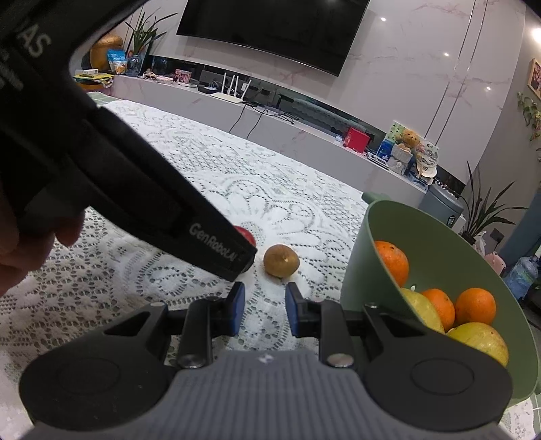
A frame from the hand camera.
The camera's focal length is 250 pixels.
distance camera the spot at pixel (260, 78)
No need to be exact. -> Depth: 153 cm.
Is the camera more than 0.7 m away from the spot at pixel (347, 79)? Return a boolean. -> True
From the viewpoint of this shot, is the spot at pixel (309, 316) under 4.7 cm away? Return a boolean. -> False
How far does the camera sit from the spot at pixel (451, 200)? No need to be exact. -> Roughly 110 cm.
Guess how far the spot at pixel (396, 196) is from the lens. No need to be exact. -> Estimated at 142 cm.
